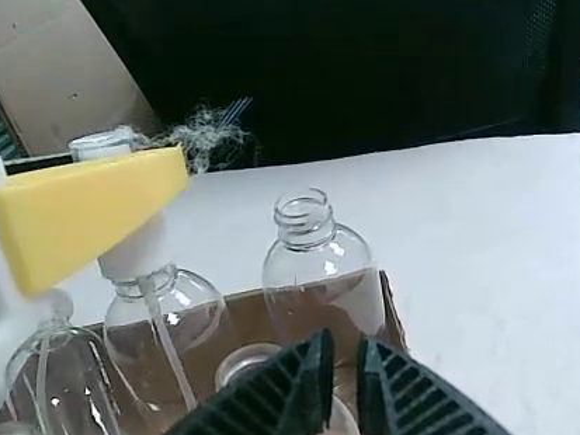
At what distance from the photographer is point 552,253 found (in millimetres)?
358

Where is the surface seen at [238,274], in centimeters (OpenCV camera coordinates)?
(-3.3, 3.6, 40.6)

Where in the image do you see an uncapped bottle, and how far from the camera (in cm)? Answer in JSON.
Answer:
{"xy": [309, 265], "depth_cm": 22.0}

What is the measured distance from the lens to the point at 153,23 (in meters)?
0.642

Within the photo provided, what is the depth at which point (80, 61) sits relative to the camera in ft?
5.514

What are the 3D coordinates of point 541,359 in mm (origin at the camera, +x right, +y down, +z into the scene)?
(122, 69, 293)

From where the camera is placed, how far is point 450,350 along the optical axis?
1.020ft

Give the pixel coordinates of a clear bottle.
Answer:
(165, 305)

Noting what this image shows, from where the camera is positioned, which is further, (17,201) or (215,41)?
(215,41)

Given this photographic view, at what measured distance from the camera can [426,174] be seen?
1.527 feet

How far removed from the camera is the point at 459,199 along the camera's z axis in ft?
1.398

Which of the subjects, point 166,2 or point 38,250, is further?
point 166,2

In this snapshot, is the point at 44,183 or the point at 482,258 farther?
the point at 482,258

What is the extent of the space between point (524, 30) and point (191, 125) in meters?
0.357

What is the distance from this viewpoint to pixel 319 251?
0.721ft

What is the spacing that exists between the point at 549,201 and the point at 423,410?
1.088 ft

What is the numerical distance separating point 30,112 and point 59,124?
0.100m

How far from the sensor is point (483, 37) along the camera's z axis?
0.611m

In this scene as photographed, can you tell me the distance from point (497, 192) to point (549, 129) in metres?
0.312
